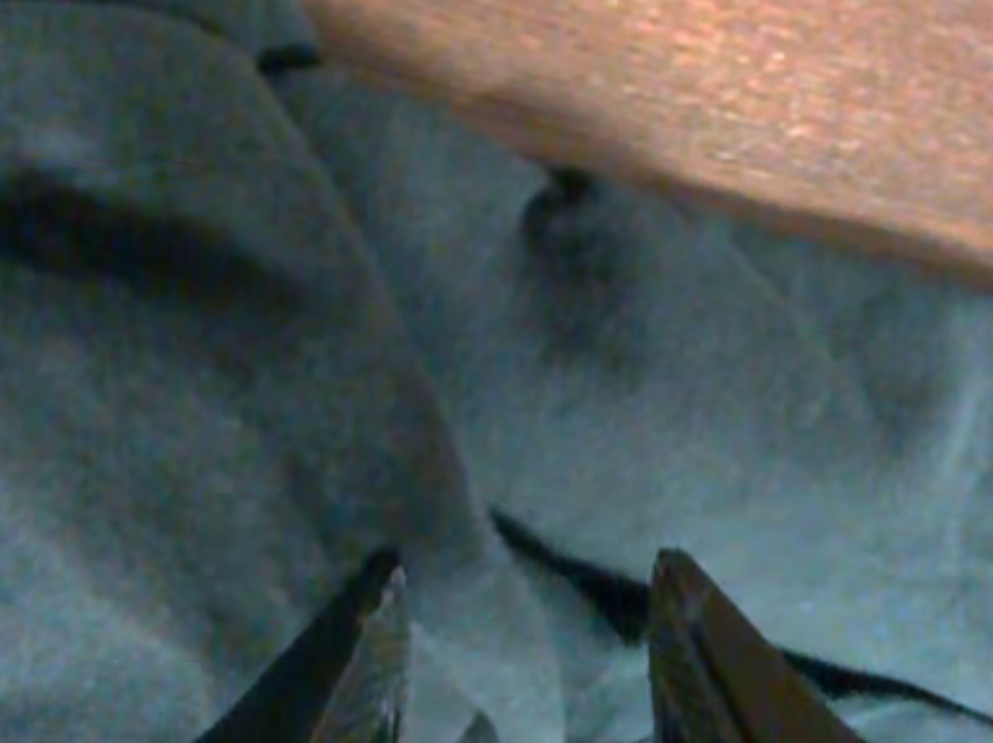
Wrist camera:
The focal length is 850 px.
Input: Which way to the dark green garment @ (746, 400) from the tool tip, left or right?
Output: Pretty sure it's right.
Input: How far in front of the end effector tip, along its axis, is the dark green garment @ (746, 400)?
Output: 71 mm more.
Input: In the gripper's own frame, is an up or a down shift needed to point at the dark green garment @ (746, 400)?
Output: Move down.
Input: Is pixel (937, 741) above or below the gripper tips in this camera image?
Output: In the camera image, pixel (937, 741) is below the gripper tips.
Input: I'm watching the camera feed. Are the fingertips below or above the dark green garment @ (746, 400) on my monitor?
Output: The fingertips appear below the dark green garment @ (746, 400) in the photo.
